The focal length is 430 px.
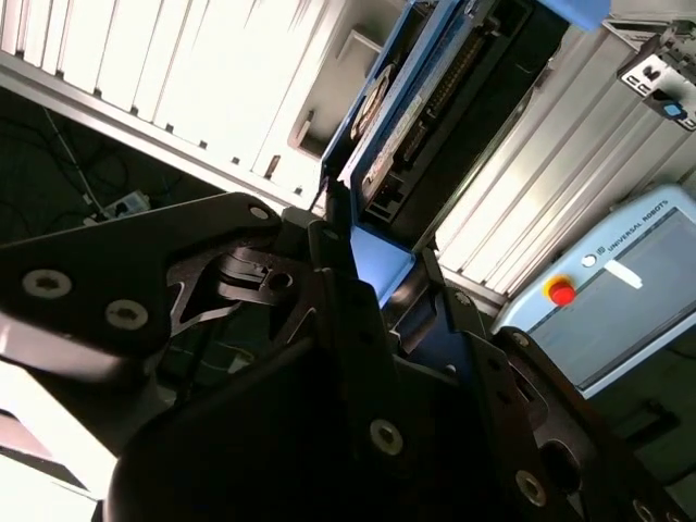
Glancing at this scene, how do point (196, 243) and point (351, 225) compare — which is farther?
point (351, 225)

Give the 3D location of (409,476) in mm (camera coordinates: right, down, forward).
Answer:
(9, 32, 62)

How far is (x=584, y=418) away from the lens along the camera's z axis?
9.9 cm

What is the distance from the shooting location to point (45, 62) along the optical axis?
0.441m

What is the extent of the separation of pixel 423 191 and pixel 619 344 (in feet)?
2.023

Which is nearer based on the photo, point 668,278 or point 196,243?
point 196,243

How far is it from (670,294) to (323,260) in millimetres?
641

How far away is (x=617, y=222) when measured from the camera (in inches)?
19.82

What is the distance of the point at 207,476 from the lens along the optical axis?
2.21 inches

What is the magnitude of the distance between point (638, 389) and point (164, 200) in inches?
81.58

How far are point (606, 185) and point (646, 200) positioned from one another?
0.046 m

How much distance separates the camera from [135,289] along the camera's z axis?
0.072m

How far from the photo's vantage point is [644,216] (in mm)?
499

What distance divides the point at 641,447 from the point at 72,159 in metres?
2.675

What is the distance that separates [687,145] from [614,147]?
8.5cm

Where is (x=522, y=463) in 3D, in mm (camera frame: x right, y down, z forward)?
(30, 35, 74)

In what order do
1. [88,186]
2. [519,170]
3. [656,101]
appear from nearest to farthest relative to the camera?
[656,101] → [519,170] → [88,186]

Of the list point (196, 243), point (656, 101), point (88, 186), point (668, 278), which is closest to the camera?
point (196, 243)

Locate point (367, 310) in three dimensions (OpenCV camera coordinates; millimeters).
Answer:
(4, 11, 90)

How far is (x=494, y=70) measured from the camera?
11.0 cm

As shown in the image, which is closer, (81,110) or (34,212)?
(81,110)

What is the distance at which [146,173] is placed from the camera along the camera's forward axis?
1.350 metres

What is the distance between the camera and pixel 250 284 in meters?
0.107
